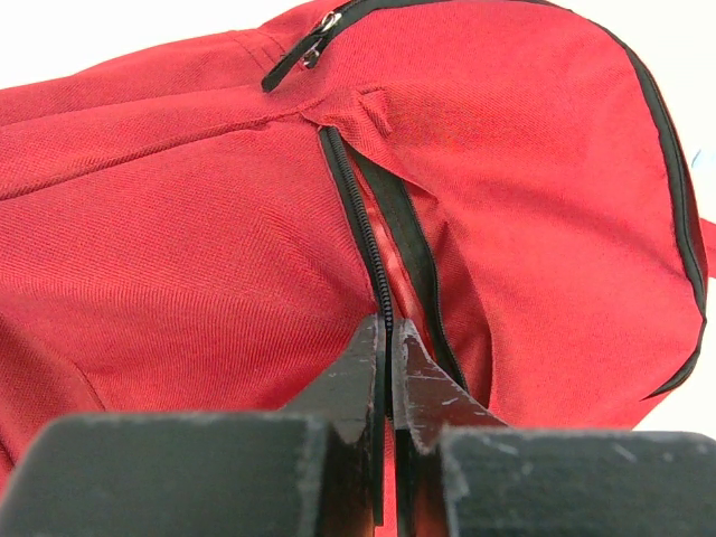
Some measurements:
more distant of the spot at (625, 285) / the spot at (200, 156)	spot at (625, 285)
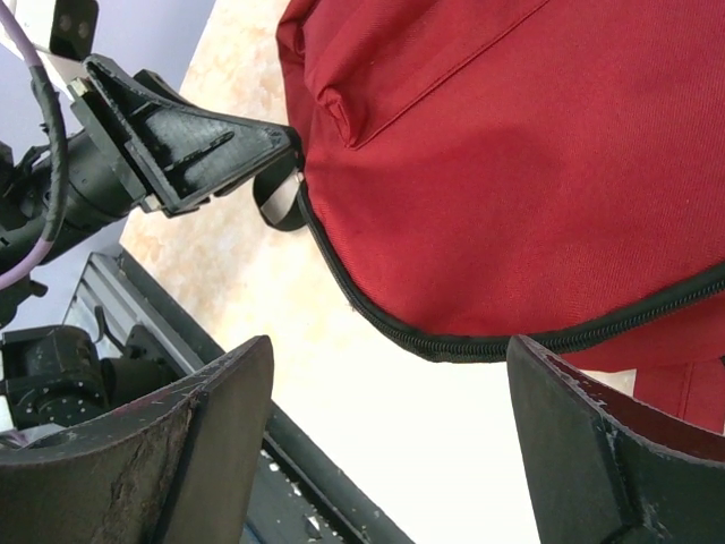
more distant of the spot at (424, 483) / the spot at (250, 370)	spot at (424, 483)
